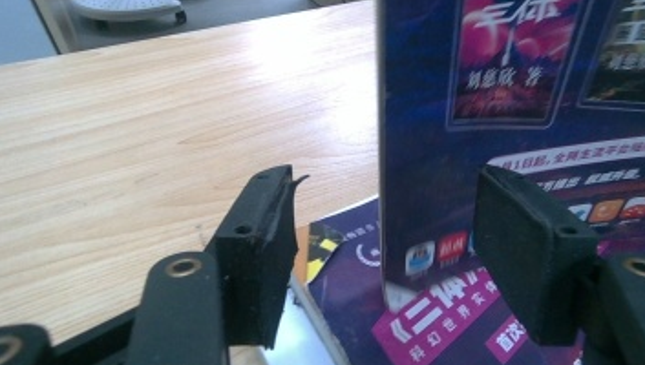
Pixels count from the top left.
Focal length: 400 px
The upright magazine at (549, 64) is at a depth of 12.0 cm.
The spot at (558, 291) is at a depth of 7.1 cm.
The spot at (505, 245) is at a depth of 8.5 cm.
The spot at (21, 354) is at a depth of 5.3 cm.
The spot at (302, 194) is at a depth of 24.8 cm.
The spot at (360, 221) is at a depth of 19.5 cm.
